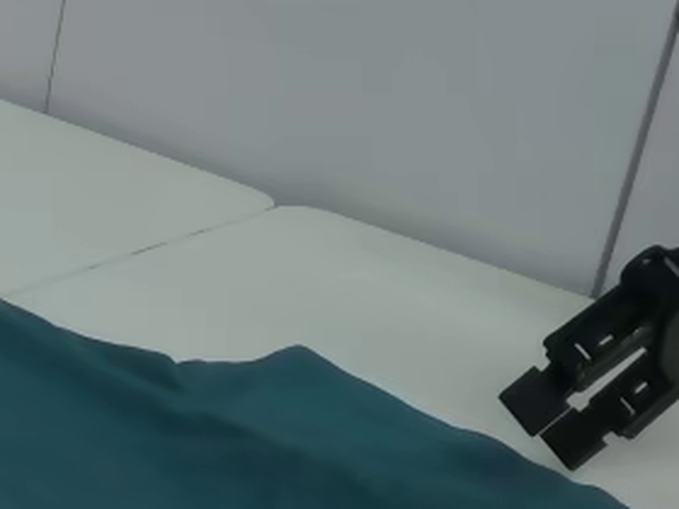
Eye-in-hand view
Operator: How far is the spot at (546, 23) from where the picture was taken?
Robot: approx. 862mm
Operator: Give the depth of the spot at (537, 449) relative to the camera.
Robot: approx. 630mm
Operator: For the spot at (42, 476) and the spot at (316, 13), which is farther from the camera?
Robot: the spot at (316, 13)
